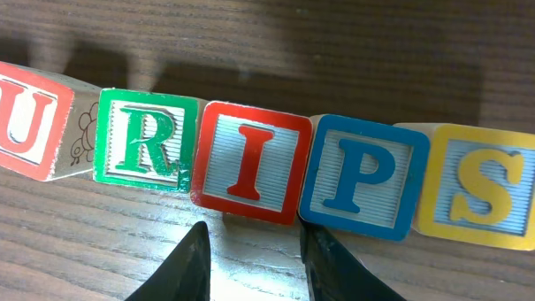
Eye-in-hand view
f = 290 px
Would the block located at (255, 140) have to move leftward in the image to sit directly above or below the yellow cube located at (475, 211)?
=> no
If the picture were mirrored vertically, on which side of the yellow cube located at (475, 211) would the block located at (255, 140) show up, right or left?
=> left
